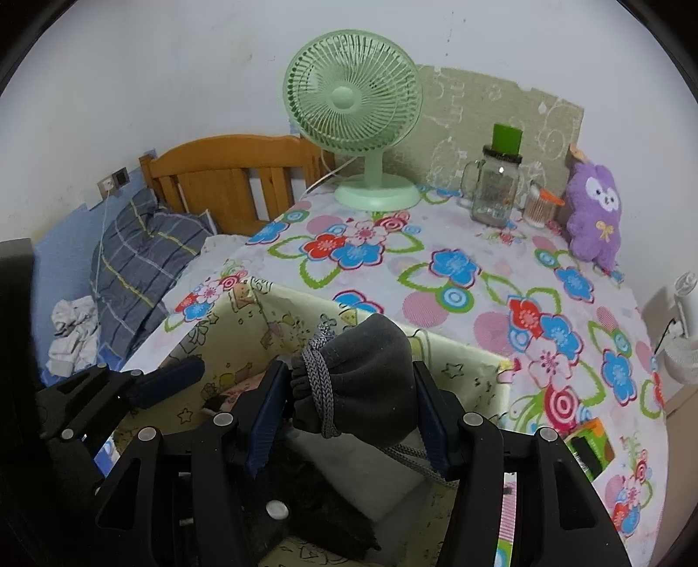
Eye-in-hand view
How far off is the spot at column 488, row 182 from whoever took this picture in metres? Answer in JSON. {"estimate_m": 0.382}
Which is nearest the camera out of the spot at column 535, row 315 and the grey drawstring pouch near column 362, row 380? Answer in JSON. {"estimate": "grey drawstring pouch near column 362, row 380"}
Less than 0.3 m from the camera: is that where the spot at column 162, row 369 is? Answer in JSON. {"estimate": true}
Of the spot at column 536, row 318 and the spot at column 257, row 175, which is a longer way from the camera? Answer in JSON. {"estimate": "spot at column 257, row 175"}
How far is the spot at column 464, row 100 from where the picture was taken in metres? Answer in JSON. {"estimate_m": 0.398}
How far does the camera sit from the spot at column 440, row 173 in metres? Answer in JSON. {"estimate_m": 0.534}
Estimate the real-world distance between the grey drawstring pouch near column 362, row 380 and the spot at column 464, row 100. Give it in metres. Answer in JSON. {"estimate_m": 0.576}
